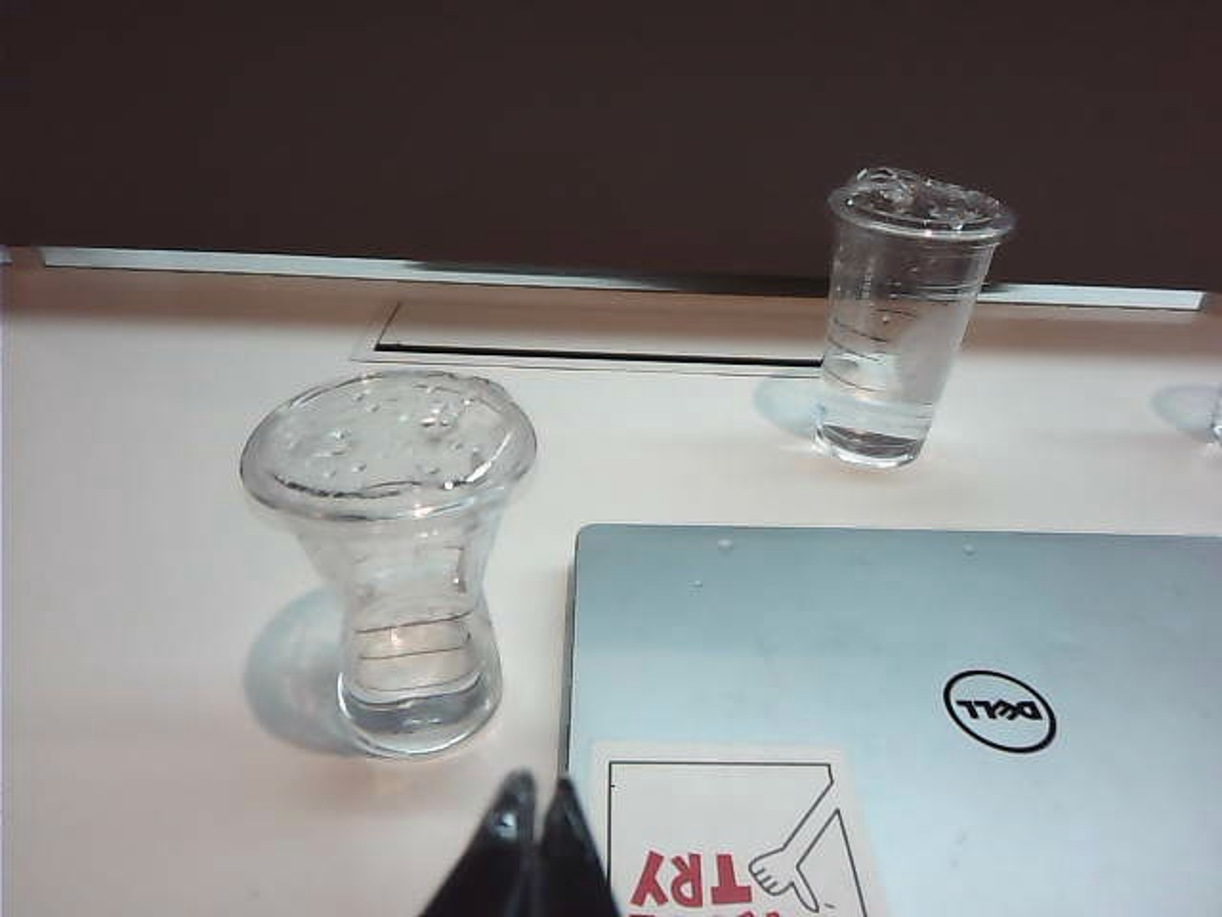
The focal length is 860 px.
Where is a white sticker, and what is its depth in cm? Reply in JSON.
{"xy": [736, 841], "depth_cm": 27.8}
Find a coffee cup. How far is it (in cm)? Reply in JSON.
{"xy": [392, 566], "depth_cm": 26.4}
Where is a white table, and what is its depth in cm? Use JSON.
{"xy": [172, 497], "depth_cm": 45.6}
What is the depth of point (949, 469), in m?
0.516
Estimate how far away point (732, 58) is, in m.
0.628
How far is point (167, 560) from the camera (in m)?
0.413
